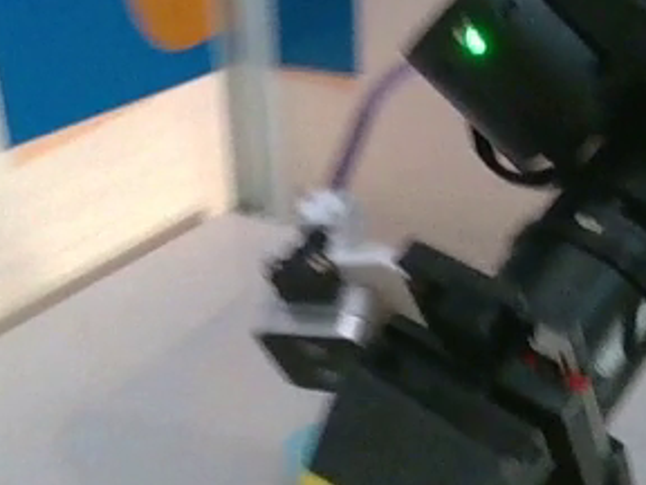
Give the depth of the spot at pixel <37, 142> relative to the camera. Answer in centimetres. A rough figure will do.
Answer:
Maybe 69 centimeters.
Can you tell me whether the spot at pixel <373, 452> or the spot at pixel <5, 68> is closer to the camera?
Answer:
Closer: the spot at pixel <373, 452>
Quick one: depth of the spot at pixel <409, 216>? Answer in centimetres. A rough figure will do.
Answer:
Roughly 85 centimeters.
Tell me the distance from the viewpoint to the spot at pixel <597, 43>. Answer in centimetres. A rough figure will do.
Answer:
Close to 27 centimeters.
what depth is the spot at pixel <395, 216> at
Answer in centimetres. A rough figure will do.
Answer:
The depth is 86 centimeters.
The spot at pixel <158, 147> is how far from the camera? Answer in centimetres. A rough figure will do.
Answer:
Somewhere near 81 centimeters.
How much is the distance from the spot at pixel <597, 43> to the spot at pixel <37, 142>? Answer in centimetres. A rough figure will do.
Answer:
It comes to 53 centimeters.
